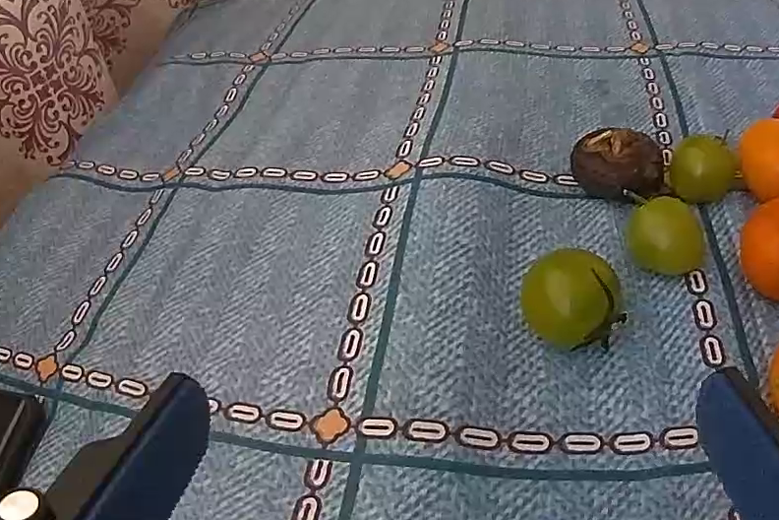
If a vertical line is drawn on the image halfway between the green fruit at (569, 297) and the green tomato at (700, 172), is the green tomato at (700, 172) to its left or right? Right.
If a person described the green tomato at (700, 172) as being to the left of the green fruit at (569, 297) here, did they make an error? Yes.
